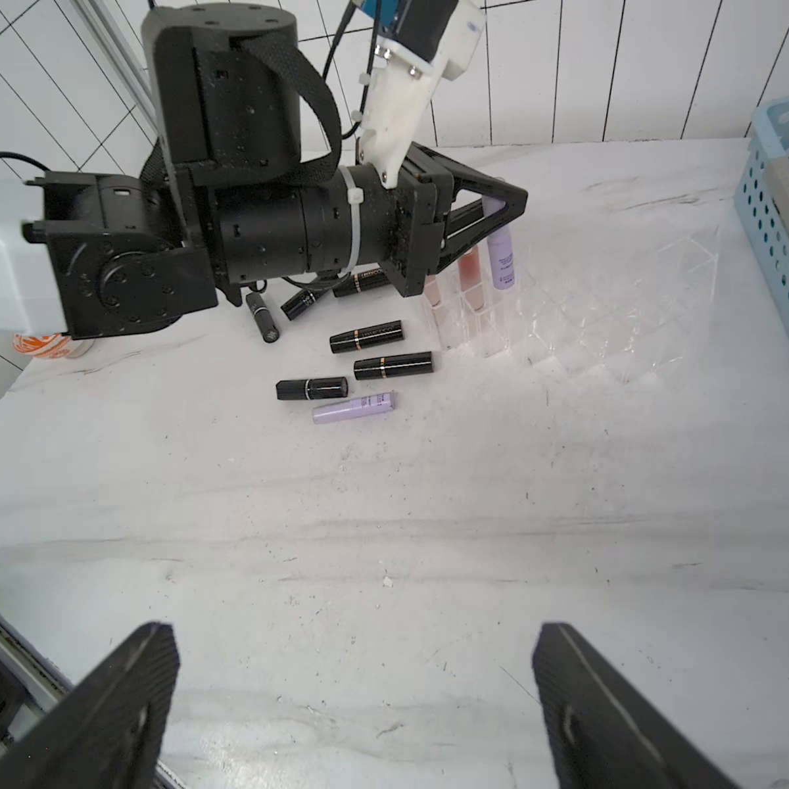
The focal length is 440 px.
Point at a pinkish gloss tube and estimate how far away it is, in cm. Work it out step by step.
Pixel: (379, 404)
Opposite edges: (312, 416), (394, 400)
Span in the image = √((394 − 312)² + (416 − 400)²) = 84 px
Actual span ≈ 8.4 cm
Depth = focal length × actual span / span in the image = 440 × 8.4 / 84 = 44.0 cm
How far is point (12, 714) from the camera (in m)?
0.401
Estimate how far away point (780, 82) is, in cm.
42.5
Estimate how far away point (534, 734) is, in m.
0.283
